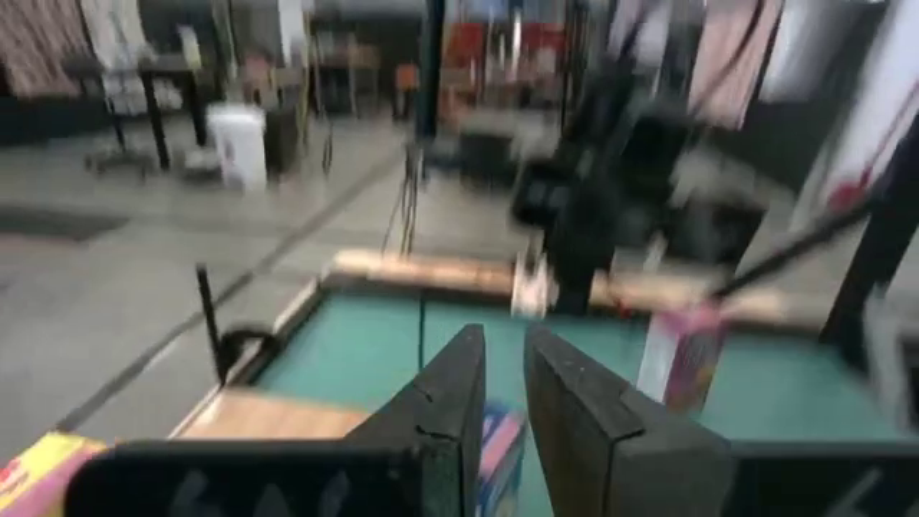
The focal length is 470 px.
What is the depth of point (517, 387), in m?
0.541
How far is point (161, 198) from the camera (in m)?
3.553
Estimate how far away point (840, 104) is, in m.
3.421
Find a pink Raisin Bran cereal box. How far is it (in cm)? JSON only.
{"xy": [684, 343], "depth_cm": 46.1}
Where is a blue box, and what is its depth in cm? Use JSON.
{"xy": [506, 421], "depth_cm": 32.3}
